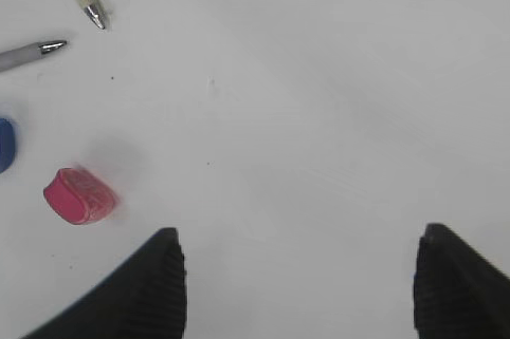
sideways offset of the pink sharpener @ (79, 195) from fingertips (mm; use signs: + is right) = -131
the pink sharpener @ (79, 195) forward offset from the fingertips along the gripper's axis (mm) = 182
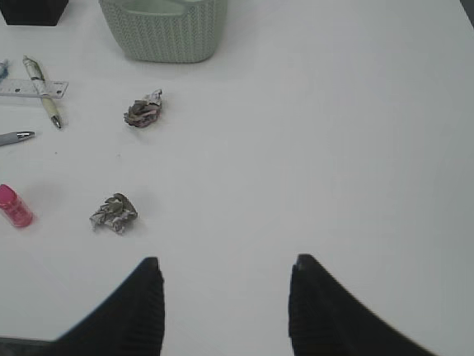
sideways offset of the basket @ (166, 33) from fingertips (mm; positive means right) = -62
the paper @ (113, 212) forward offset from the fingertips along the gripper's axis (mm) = 224
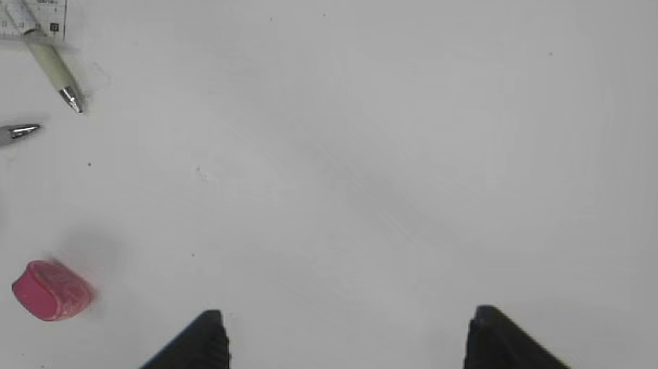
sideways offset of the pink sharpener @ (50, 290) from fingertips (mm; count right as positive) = -167
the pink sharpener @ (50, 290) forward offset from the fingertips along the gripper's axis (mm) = 168
